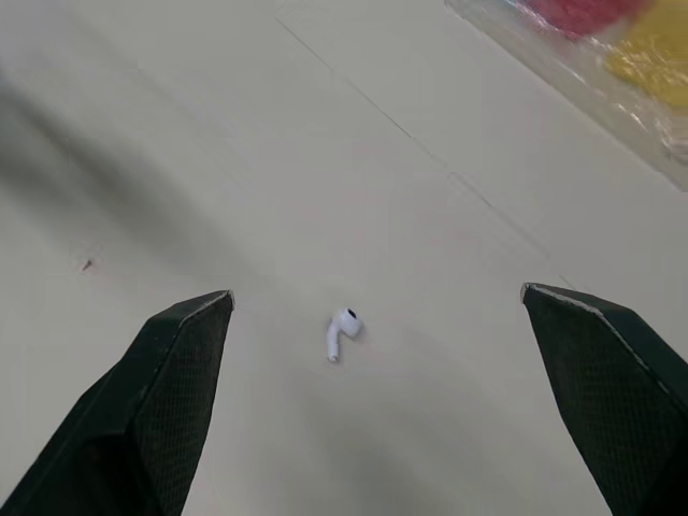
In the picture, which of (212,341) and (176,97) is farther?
(176,97)

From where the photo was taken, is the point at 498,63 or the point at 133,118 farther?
the point at 498,63

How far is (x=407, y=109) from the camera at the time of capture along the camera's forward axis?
0.323m

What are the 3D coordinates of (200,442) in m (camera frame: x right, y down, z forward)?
(-0.028, 0.035, 0.081)

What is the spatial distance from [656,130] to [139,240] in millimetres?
421

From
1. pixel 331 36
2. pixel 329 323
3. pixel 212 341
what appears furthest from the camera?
pixel 331 36

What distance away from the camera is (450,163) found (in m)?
0.308

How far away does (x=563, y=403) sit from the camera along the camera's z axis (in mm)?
84

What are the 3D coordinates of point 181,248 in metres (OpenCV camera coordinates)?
(-0.095, -0.007, 0.246)

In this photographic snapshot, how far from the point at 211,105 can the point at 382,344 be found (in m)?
0.199

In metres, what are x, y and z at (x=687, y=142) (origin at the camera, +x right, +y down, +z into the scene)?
(0.289, -0.100, 0.347)

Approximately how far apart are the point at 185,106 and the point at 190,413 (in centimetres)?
26.3

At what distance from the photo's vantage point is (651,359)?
0.064 metres

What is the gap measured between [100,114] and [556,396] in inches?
11.94

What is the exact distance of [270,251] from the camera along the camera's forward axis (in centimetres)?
25.5

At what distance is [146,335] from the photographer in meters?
0.072

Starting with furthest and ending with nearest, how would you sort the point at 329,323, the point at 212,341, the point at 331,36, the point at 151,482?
the point at 331,36, the point at 329,323, the point at 212,341, the point at 151,482

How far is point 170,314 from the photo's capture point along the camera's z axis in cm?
8.0

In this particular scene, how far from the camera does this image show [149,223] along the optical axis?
25.0cm

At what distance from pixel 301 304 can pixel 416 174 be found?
0.128 m

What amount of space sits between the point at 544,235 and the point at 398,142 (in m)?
0.124

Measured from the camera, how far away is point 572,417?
81mm
